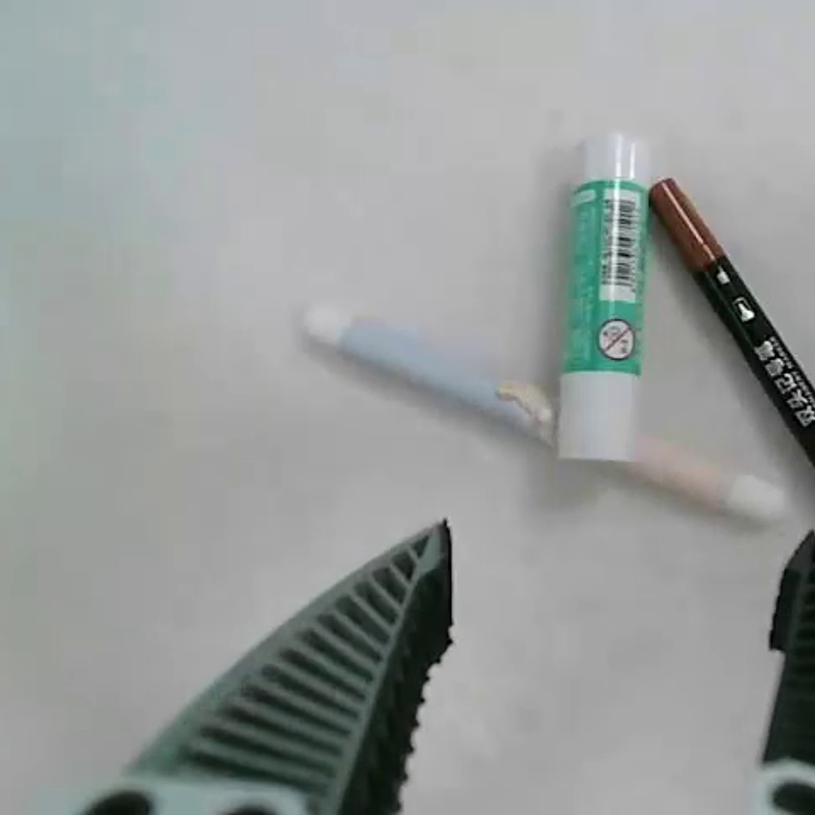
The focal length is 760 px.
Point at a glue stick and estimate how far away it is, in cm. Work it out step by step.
Pixel: (603, 348)
Endpoints: (595, 459), (616, 134)
Size in pixels = sqrt((616 - 595)**2 + (459 - 134)**2) = 326 px
True size ~ 8.9 cm
Distance = focal length * true size / size in pixels = 760 * 8.9 / 326 = 20.7 cm
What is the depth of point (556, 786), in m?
0.236
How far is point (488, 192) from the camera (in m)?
0.222
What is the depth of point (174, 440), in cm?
25.2
